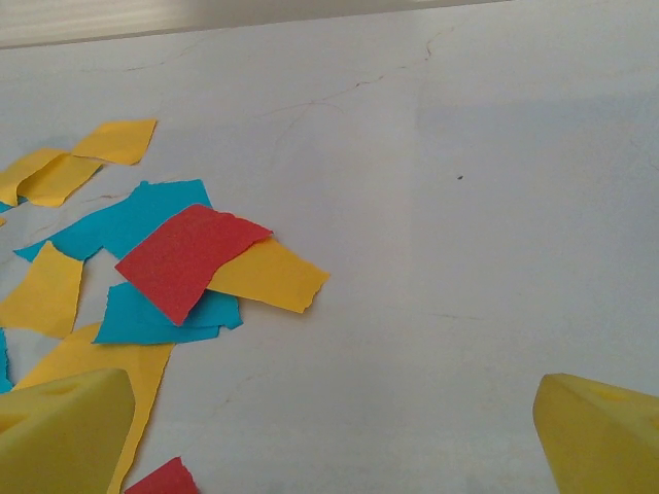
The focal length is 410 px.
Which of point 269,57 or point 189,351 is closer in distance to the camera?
point 189,351

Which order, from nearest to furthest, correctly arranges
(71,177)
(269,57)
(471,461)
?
(471,461), (71,177), (269,57)

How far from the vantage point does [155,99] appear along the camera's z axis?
322 millimetres

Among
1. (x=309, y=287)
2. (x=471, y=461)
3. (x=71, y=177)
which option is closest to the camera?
(x=471, y=461)

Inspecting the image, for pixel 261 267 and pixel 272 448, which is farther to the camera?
pixel 261 267

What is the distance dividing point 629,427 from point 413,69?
0.29m

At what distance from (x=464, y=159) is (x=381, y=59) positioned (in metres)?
0.13

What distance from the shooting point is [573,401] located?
7.9 centimetres

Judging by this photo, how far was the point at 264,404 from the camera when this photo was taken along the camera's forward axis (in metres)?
0.16

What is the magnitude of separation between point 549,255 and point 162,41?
15.43 inches

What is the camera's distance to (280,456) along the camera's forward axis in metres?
0.15

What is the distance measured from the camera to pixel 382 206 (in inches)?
8.55

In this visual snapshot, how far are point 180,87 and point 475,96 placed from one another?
0.23 meters

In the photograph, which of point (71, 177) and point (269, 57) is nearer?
point (71, 177)

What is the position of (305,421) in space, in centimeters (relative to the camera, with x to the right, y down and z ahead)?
(-0.8, 6.6, 15.3)

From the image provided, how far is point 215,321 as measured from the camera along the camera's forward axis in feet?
0.60

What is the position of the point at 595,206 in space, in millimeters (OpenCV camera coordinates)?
(133, -20, 199)

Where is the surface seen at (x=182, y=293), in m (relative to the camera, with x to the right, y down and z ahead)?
(-0.067, 0.022, 0.187)

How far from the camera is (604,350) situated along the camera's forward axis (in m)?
0.15

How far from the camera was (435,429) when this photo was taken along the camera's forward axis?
0.14 metres

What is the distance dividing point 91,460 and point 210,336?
0.10 meters

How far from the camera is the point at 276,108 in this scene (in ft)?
0.96

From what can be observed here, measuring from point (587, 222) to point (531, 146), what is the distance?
0.06m
